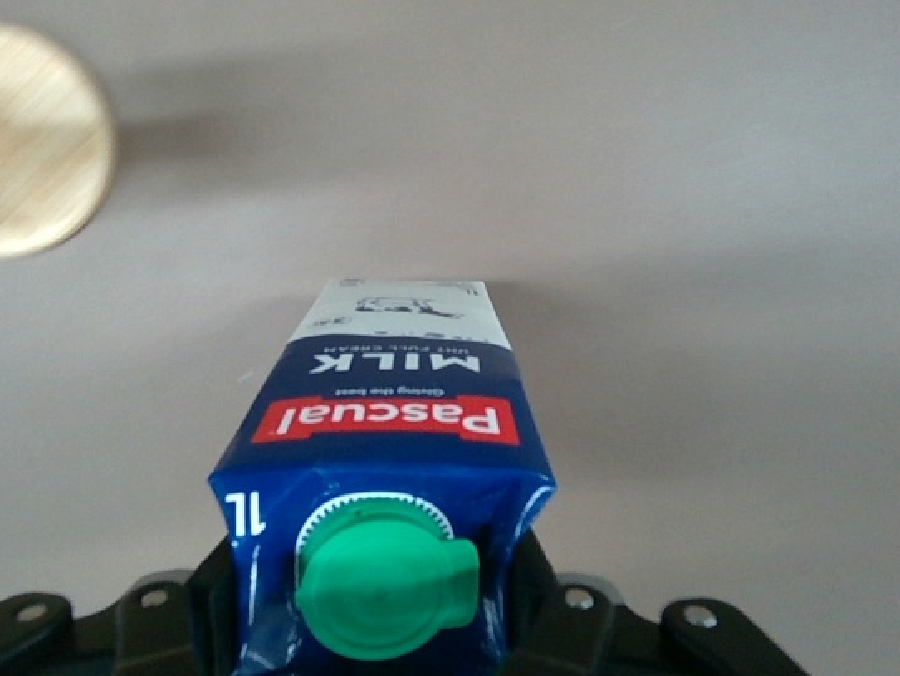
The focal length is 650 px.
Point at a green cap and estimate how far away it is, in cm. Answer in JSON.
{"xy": [389, 583], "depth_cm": 11.7}
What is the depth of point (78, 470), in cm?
38.6
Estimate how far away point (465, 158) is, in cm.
36.9
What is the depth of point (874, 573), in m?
0.40
